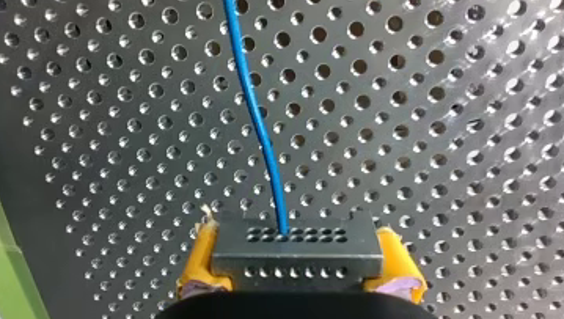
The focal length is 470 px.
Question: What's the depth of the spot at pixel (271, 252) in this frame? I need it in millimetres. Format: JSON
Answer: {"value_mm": 111}

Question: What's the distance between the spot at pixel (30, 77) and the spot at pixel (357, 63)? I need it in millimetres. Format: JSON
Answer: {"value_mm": 197}

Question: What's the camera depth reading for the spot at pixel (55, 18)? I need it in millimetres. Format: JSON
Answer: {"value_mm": 277}

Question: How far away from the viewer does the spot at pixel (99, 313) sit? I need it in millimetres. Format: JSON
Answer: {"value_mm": 363}

